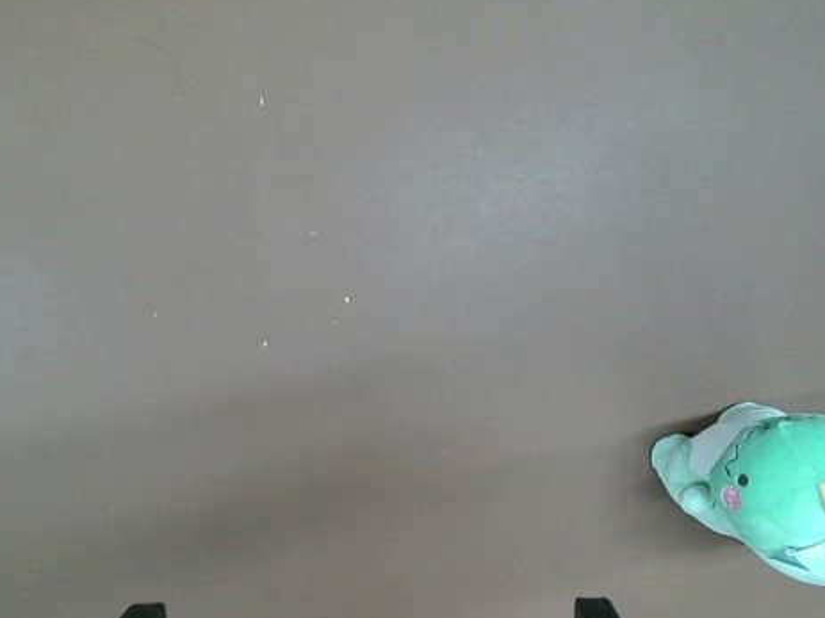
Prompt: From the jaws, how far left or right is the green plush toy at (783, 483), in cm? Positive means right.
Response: 24.2

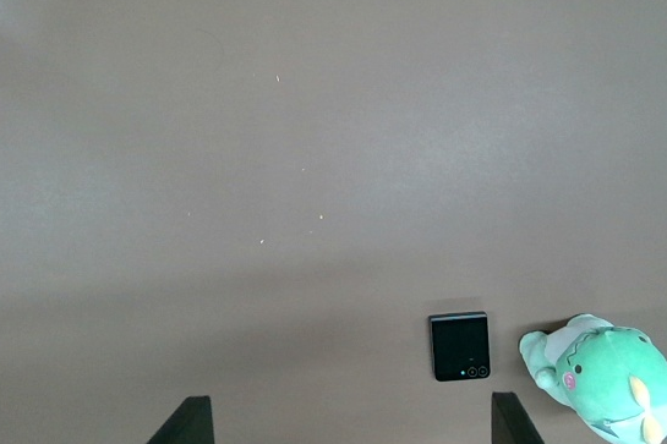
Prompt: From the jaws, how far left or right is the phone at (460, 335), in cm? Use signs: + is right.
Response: 11.1

